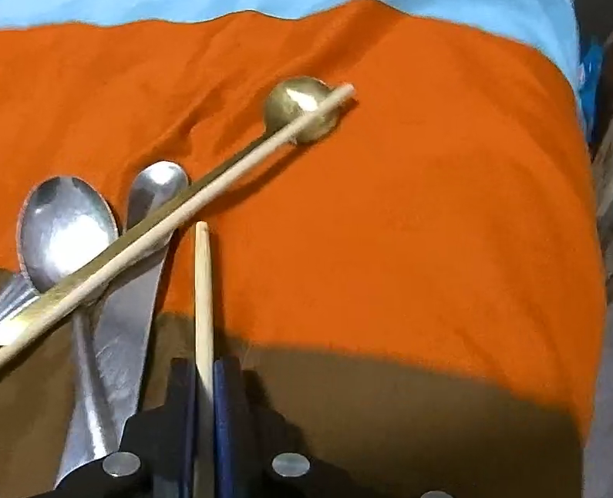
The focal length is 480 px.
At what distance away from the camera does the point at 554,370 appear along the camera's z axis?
0.12 m

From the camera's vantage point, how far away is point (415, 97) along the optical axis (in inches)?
6.82

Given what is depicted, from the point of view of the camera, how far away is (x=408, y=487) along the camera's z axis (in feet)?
0.34

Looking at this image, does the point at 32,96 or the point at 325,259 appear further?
the point at 32,96

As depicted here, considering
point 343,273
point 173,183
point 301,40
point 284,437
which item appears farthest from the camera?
point 301,40

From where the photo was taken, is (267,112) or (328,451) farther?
(267,112)

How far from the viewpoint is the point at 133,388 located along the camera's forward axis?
11.9cm

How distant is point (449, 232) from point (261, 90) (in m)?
0.09

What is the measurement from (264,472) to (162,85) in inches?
6.64

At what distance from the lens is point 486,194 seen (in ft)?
0.49

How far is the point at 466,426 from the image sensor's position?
0.363 feet

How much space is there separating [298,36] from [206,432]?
166mm

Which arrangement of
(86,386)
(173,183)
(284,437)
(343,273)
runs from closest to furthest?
(284,437) → (86,386) → (343,273) → (173,183)

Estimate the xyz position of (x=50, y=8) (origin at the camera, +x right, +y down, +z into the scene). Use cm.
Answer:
(-15.8, -16.1, 24.8)

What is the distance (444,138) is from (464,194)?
0.083ft

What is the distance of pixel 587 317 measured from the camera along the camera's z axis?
0.13 metres

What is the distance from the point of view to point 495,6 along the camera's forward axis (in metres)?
0.20

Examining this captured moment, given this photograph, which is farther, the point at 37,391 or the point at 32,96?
the point at 32,96

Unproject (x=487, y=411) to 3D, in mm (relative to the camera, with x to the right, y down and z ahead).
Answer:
(49, 41, 113)

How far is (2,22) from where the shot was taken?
24.9 centimetres

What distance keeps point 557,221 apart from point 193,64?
0.16 metres

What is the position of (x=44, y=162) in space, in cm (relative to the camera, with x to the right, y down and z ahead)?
(-10.9, -3.8, 17.5)

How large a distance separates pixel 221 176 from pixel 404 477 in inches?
4.17
